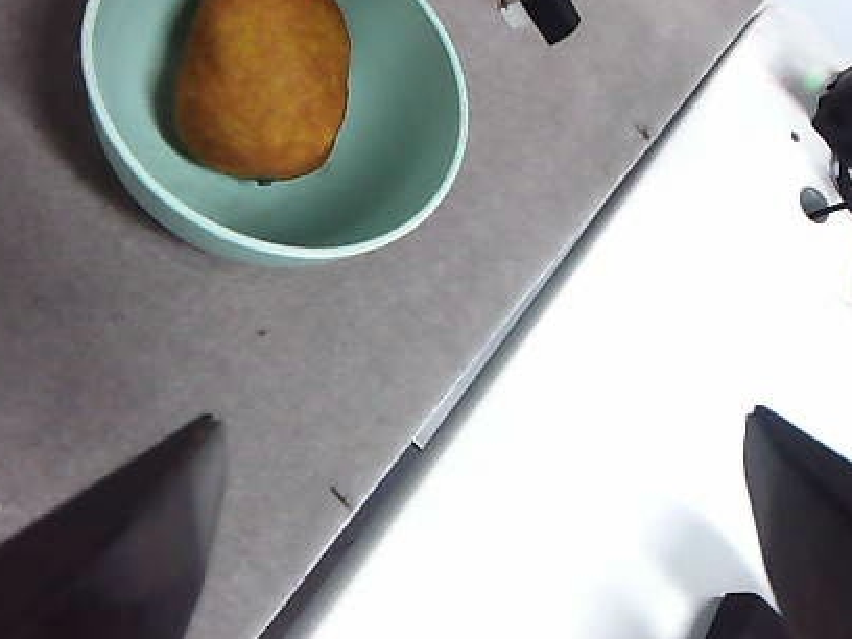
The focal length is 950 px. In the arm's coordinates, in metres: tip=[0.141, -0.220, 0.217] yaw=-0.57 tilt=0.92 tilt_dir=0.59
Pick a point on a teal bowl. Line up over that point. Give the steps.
Teal bowl: pixel (395, 161)
Going straight down, the gripper lands at: (184, 577)
Offset right in the picture: about 0.047 m
Offset up in the picture: about 0.133 m
Picture right, in the arm's axes = (cos(yaw), sin(yaw)) = (cos(-0.57), sin(-0.57)) = (0.842, -0.540)
Picture up, in the arm's axes = (-sin(yaw), cos(yaw)) = (0.540, 0.842)
Move = offset right * picture right + offset up * picture up = 0.047 * (0.842, -0.540) + 0.133 * (0.540, 0.842) = (0.111, 0.087) m
Target = tip + move = (0.141, -0.220) + (0.111, 0.087) = (0.252, -0.133) m
Length of the move = sqrt(0.111^2 + 0.087^2) = 0.141 m
Already lined up (within 0.02 m)? 0.141 >= 0.02, so no
